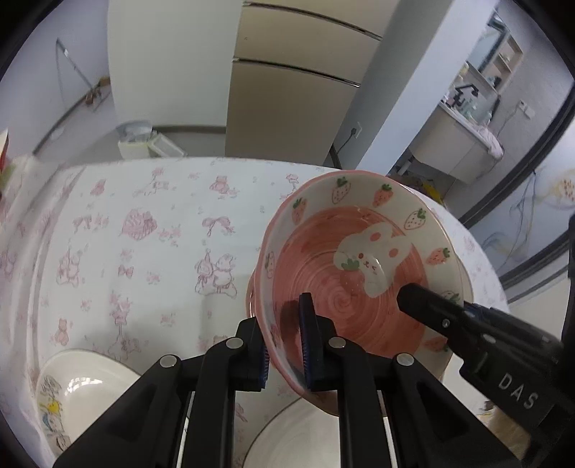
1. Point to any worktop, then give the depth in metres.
(144, 230), 0.210 meters
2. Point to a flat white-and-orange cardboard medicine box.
The camera can't see the flat white-and-orange cardboard medicine box from here.
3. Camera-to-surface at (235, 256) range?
0.225 meters
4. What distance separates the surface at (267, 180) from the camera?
0.289 meters
